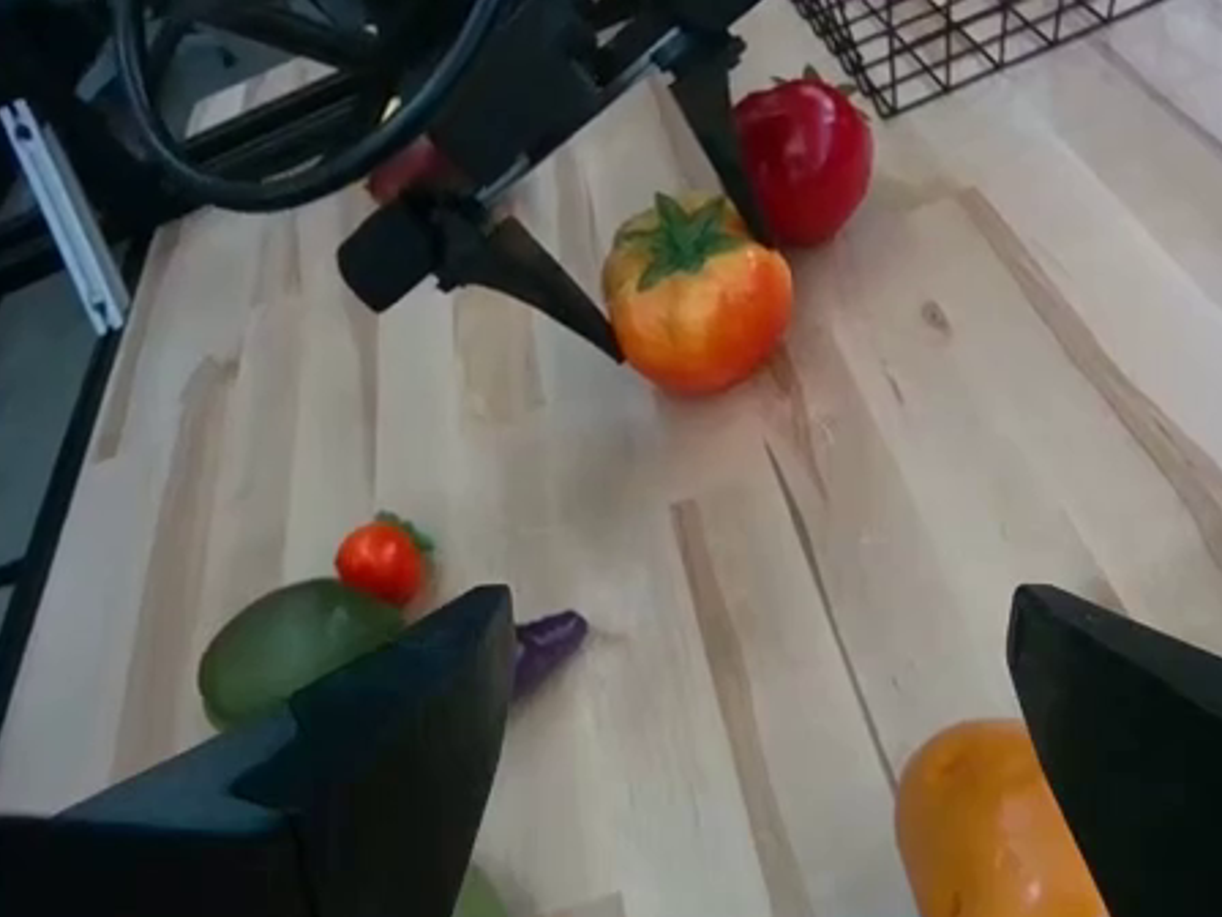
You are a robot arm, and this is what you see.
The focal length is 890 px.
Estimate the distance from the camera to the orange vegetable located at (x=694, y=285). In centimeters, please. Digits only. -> 33.7
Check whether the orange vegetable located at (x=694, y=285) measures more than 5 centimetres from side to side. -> yes
